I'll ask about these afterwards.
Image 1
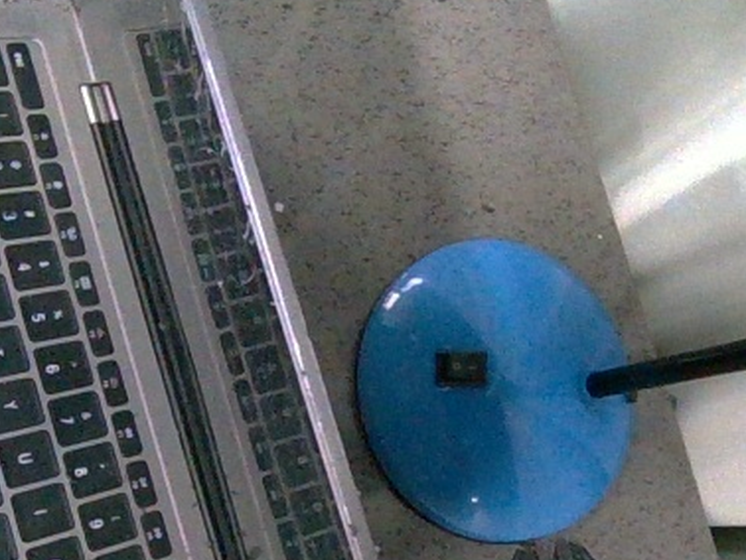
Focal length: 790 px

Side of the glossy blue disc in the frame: right.
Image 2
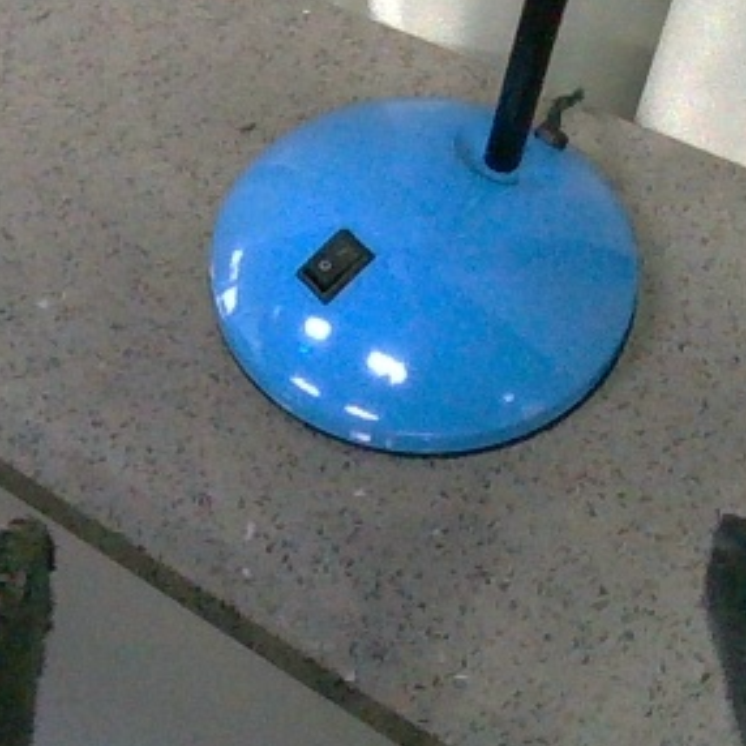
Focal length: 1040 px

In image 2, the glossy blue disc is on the right.
